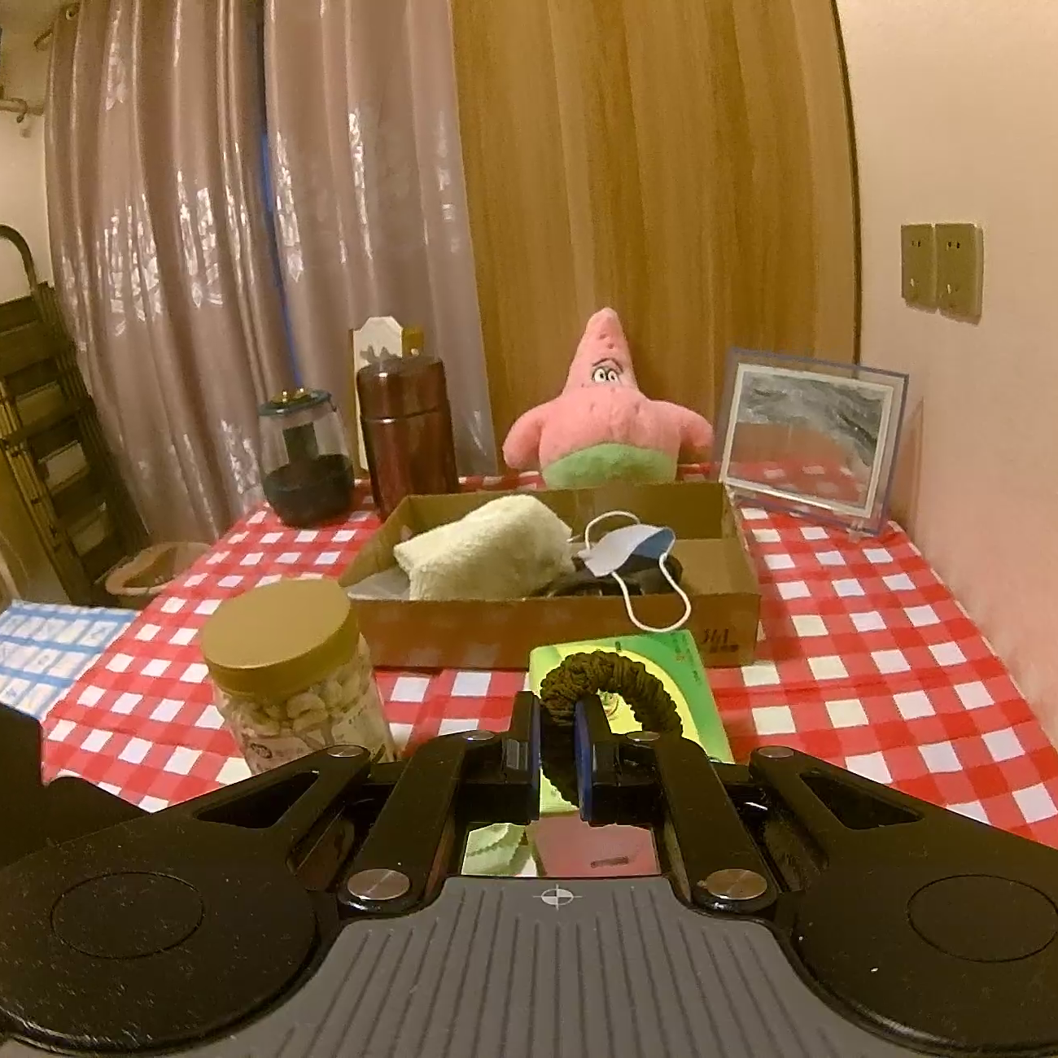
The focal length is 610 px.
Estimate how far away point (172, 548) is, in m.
1.972
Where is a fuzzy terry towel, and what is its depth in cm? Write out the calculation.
Location: (505, 548)
Edge pixels: (409, 595), (563, 523)
Apparent size = √((563 − 409)² + (595 − 523)²) = 170 px
Actual size ≈ 14.2 cm
Distance = focal length × actual size ÷ apparent size = 610 × 14.2 ÷ 170 = 51.0 cm
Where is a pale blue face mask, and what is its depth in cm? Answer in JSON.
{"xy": [649, 541], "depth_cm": 43.8}
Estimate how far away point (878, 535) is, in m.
0.583
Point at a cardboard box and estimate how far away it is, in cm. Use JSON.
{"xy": [405, 633], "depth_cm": 46.1}
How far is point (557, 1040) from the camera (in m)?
0.040
